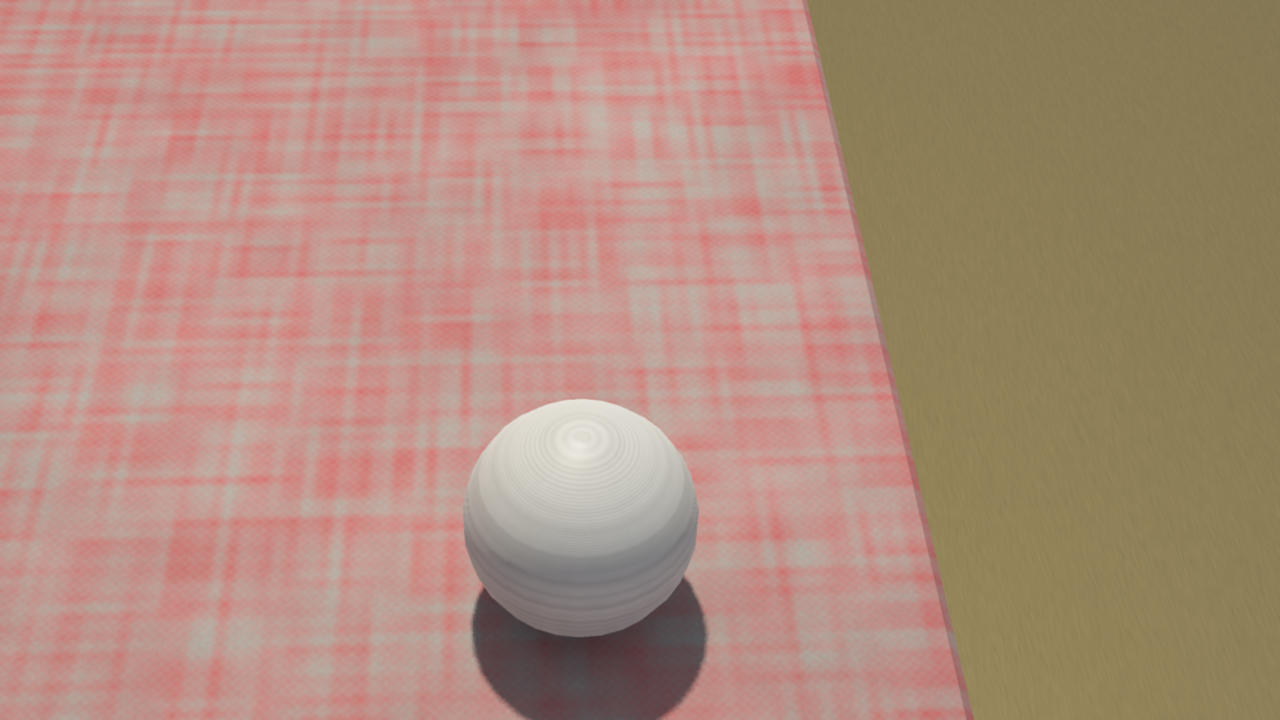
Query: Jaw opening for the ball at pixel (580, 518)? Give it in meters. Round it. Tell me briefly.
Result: Approximately 0.04 metres.
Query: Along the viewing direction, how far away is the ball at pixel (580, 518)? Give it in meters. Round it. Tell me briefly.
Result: 0.29 metres.
